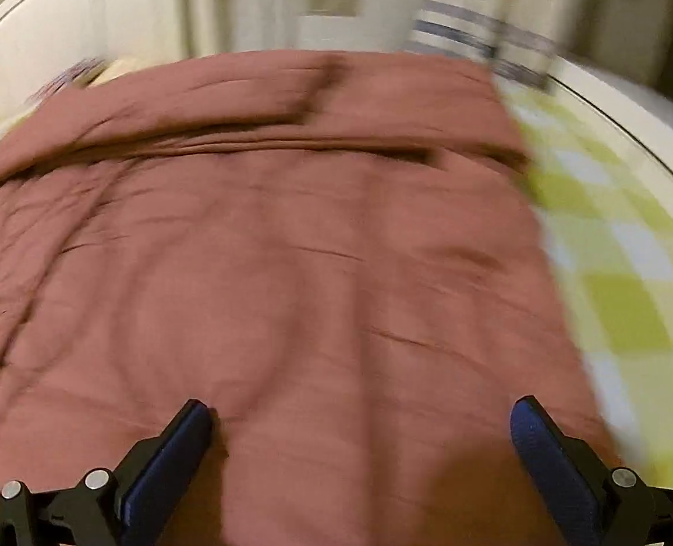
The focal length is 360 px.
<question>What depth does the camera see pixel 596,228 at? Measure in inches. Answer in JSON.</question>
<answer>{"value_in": 7.0}</answer>
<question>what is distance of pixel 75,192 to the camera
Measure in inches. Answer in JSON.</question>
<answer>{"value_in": 7.0}</answer>
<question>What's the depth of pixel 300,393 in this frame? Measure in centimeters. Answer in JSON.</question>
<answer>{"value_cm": 10.1}</answer>
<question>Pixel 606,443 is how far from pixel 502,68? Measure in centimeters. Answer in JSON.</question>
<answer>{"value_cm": 48.9}</answer>
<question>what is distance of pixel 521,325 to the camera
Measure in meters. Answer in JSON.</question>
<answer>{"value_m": 0.113}</answer>
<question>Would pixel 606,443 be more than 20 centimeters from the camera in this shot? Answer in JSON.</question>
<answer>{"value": false}</answer>
